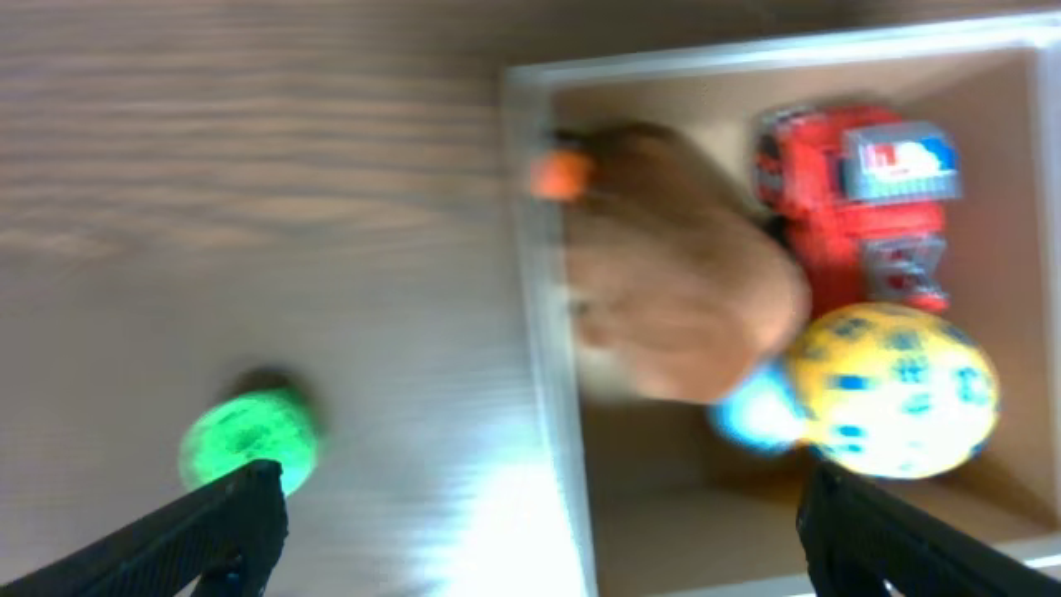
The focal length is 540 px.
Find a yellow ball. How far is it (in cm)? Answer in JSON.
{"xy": [889, 370], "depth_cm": 18.6}
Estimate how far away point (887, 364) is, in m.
0.187
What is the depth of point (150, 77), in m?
0.257
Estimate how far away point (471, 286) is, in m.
0.273
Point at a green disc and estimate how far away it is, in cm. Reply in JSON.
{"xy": [256, 428], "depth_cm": 24.5}
